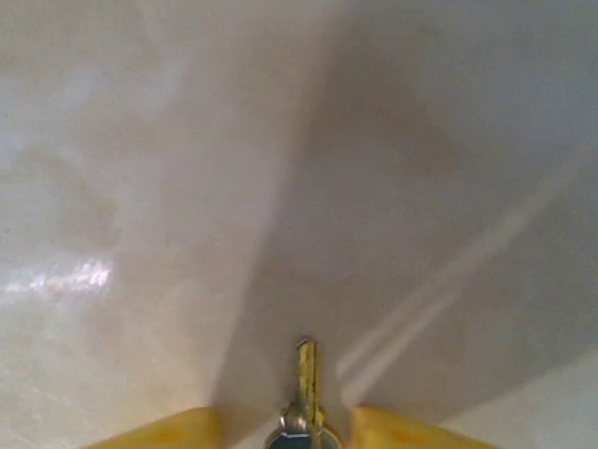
[INFO] the point at 75,398 z distance from camera: 0.088 m
[INFO] the point at 381,56 z distance from camera: 0.067 m
[INFO] depth at the point at 96,202: 0.074 m
[INFO] camera-to-point at 506,282 distance: 0.080 m
